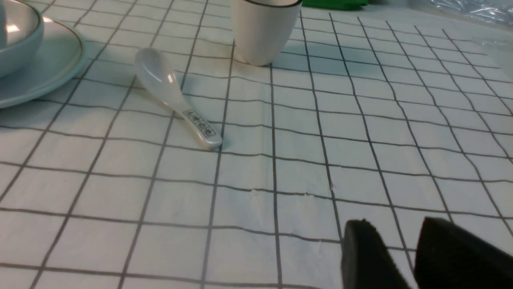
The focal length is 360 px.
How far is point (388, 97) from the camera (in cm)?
41.0
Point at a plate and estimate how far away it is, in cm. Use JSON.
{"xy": [56, 64], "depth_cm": 34.9}
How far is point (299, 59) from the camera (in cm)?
44.7
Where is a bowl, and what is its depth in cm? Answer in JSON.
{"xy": [22, 24], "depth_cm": 34.2}
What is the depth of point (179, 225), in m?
0.249
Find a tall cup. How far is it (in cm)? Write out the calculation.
Pixel: (264, 18)
Endpoints: (233, 32), (291, 32)
Span in the image = 291 - 233 = 58 px
Real span: about 6.3 cm
Depth = focal length * real span / span in the image = 360 * 6.3 / 58 = 39.1 cm
